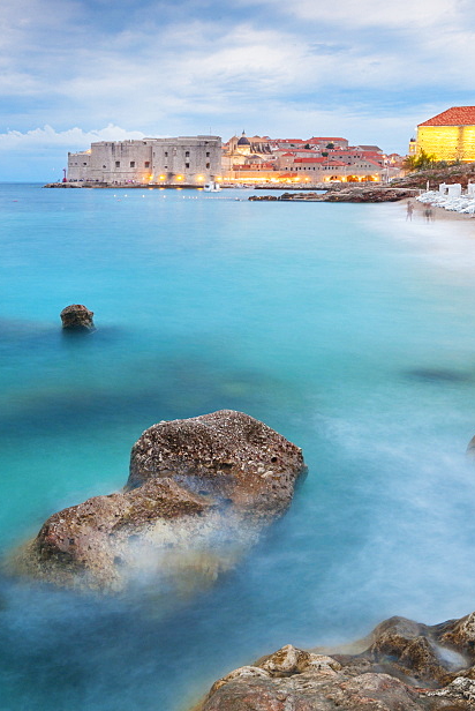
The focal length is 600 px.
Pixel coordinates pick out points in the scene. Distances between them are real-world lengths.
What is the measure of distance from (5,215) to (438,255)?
41.6 metres

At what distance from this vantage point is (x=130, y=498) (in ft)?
14.7

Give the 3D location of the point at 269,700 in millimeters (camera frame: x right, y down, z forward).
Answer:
(111, 1315, 2540)

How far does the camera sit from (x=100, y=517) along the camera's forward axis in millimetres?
4322

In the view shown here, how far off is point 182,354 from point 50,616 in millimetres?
6306

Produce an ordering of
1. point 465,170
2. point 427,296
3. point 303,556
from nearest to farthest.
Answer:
point 303,556, point 427,296, point 465,170

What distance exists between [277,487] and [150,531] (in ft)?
4.17

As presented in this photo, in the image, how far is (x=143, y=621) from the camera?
12.9 feet

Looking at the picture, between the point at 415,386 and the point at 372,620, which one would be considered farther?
the point at 415,386

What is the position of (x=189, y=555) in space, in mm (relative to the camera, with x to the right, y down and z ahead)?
(-349, 1375, 4395)

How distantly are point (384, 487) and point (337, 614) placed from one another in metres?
1.85

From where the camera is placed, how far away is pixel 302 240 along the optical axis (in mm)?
28882

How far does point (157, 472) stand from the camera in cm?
500

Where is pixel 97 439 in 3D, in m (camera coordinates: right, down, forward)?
(-1.58, 0.92, 6.78)

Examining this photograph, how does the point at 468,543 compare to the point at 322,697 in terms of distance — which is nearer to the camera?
the point at 322,697

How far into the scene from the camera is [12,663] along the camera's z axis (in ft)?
12.0

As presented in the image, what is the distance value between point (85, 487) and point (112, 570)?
1666 millimetres

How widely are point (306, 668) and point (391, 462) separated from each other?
11.9ft

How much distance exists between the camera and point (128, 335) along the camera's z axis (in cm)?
1113

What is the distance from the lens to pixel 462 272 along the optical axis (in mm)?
16765

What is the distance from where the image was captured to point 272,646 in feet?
12.6

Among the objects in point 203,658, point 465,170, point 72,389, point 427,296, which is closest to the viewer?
point 203,658

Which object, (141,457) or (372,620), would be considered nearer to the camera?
(372,620)
